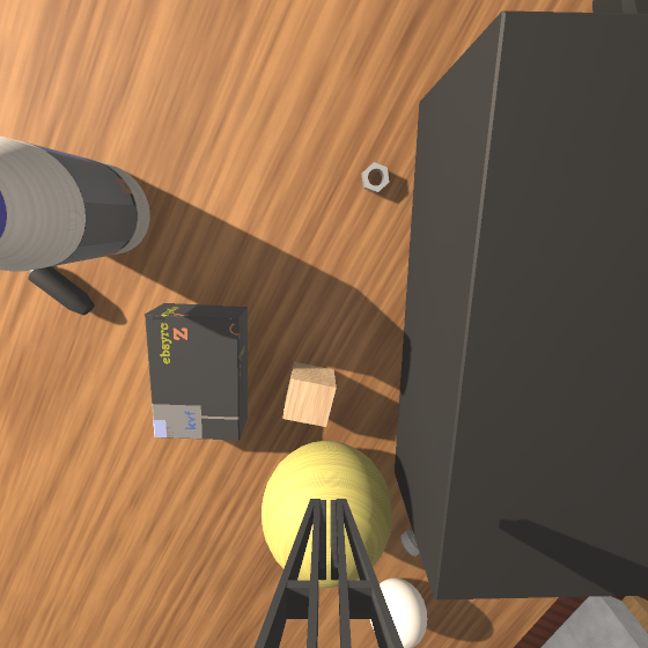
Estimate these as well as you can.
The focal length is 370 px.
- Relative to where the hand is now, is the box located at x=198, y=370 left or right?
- Left.
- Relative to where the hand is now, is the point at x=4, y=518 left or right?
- Left.
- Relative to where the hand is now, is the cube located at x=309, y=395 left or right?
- Left.
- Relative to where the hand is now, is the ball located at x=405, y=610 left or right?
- Right.
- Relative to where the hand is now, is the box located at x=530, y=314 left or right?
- Right.
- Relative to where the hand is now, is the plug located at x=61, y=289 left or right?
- Left.
